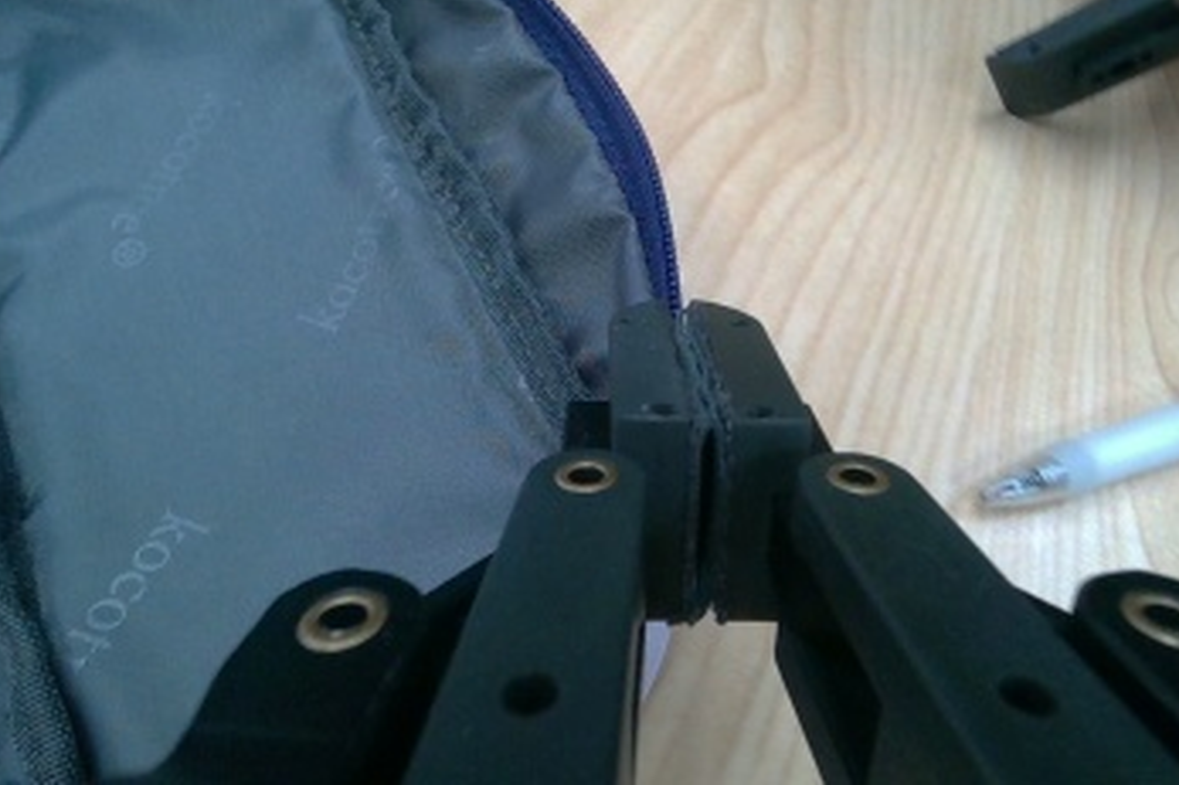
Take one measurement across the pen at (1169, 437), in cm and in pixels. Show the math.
Real span ≈ 1.1 cm
Opposite edges: (1161, 410), (1178, 462)
Span in the image = √((1178 - 1161)² + (462 - 410)²) = 55 px
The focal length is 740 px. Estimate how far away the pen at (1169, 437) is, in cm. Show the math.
Depth = focal length · real span / span in the image = 740 · 1.1 / 55 = 14.8 cm
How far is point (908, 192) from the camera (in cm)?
18.9
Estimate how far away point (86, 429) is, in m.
0.137
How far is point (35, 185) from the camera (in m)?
0.165
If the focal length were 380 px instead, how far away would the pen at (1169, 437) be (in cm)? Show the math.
Depth = focal length · real span / span in the image = 380 · 1.1 / 55 = 7.6 cm
